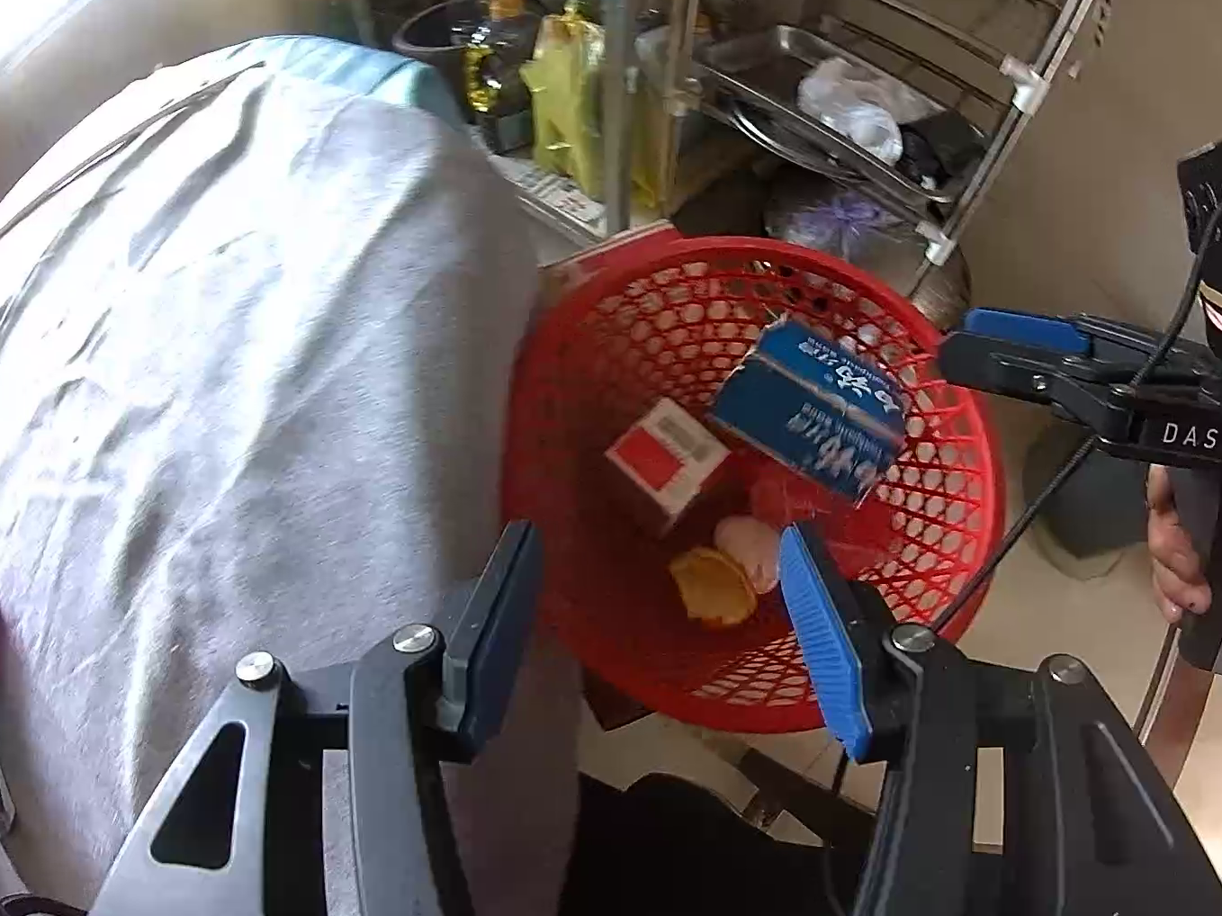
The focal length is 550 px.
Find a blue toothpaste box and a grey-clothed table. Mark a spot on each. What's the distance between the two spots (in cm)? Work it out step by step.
Blue toothpaste box: pixel (807, 408), depth ≈ 25.9 cm
Grey-clothed table: pixel (208, 313), depth ≈ 18.9 cm
Gap in the image plane ≈ 28.1 cm
Depth gap = 25.9 − 18.9 = 7.0 cm
Total distance = √(gap in the image plane² + depth gap²) = √(28.1² + 7.0²) = 29.0 cm
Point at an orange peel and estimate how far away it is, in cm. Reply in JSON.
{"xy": [712, 584], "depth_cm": 29.9}
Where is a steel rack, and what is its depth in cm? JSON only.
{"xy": [1029, 85], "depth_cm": 29.5}
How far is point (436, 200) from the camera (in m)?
0.213
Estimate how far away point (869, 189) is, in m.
0.474
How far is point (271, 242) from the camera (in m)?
0.207
